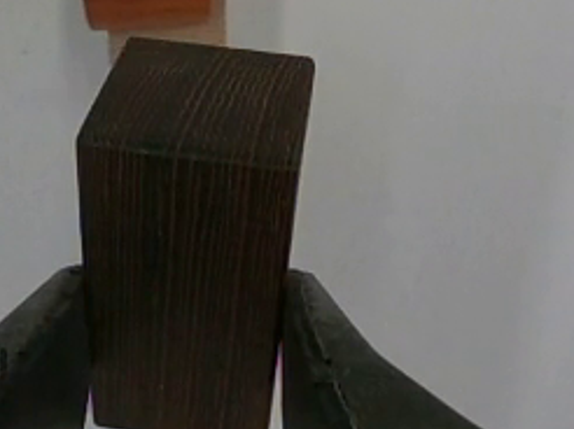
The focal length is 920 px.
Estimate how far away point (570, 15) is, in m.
0.314
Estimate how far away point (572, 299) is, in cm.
35.9
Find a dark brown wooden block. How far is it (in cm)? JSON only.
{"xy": [192, 134], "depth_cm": 12.0}
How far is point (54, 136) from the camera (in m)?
0.320
